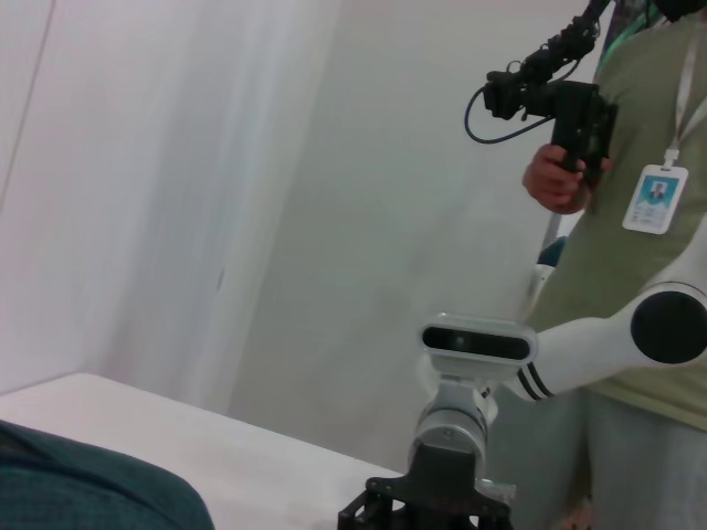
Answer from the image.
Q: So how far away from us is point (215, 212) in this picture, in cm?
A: 117.8 centimeters
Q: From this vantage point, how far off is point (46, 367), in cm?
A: 81.0 centimeters
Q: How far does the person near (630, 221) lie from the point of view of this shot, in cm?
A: 90.8 centimeters
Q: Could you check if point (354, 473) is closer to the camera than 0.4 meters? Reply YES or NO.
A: NO
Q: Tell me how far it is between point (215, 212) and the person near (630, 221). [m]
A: 0.666 meters
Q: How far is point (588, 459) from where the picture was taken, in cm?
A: 98.2 centimeters
